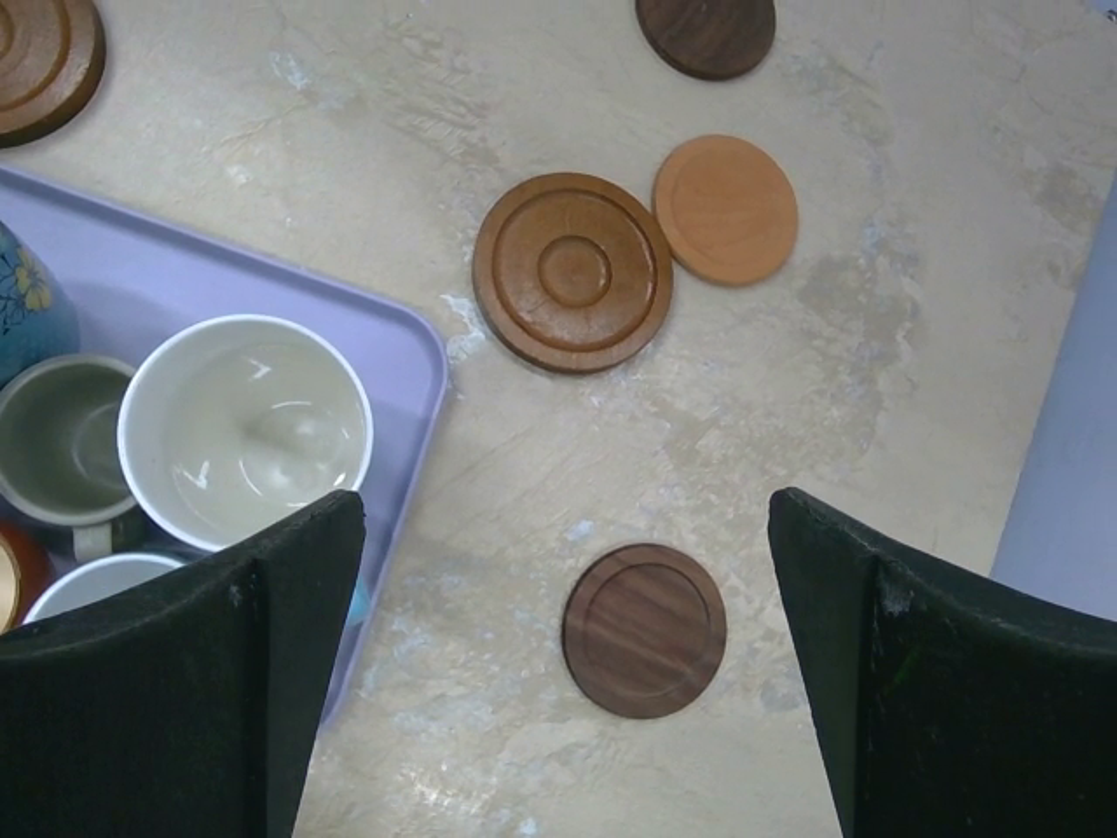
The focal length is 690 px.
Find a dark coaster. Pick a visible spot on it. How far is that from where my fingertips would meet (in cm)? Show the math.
Where the fingertips would meet: at (564, 501), depth ~ 15.0 cm
Dark coaster: at (644, 631), depth ~ 35.9 cm
Forward = object depth - fingertip depth = 35.9 - 15.0 = 20.9 cm
Right of the fingertips ~ 4.0 cm
Down from the fingertips ~ 9.0 cm
Total distance = sqrt(forward**2 + right**2 + down**2) = sqrt(20.9**2 + 4.0**2 + 9.0**2) = 23.1 cm
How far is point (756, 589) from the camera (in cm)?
38.2
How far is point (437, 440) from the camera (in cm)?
35.2
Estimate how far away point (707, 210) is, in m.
0.394
